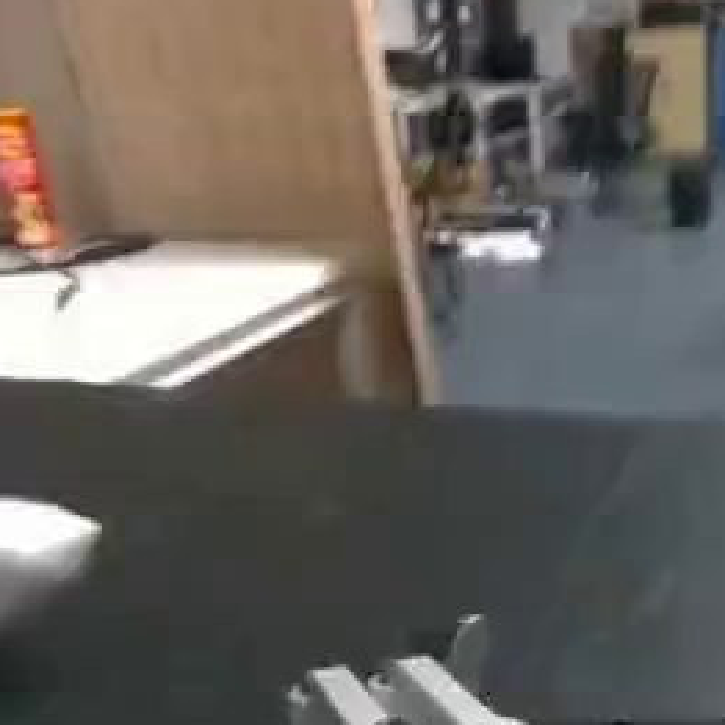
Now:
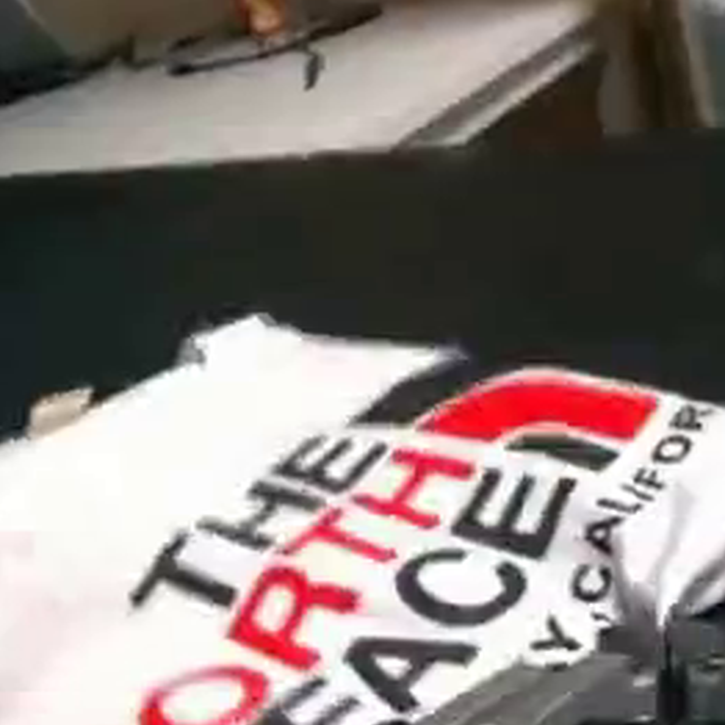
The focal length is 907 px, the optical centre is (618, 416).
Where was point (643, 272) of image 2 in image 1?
[271, 514]
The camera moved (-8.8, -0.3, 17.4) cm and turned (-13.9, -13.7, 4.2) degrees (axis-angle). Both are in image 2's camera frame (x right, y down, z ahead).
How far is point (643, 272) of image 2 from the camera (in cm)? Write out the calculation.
Match in image 1: (271, 514)
Lens distortion: small
With the camera's turn undone = (271, 514) rotated by (13.9, 13.7, -4.2) degrees = (503, 309)
Parallax in x = 503 - 643 = -140 px
Pixels from centre = 503 - 618 = -115 px
Depth = (focal length · move right - pixels from centre · move ahead) / parallax = (907 · (-8.8) - (-115) · 17.4) / (-140) = (-7981.6 - (-2001)) / (-140) = -5980.6 / (-140) = 42.7 cm
